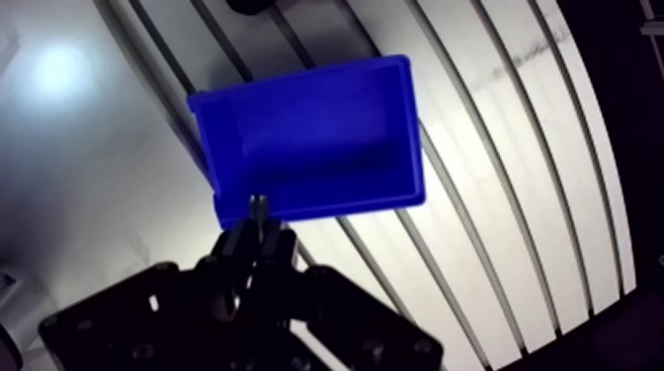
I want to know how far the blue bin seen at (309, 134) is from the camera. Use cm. Estimated at 31.9 centimetres.
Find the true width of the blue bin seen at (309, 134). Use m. My estimate is 0.100 metres.
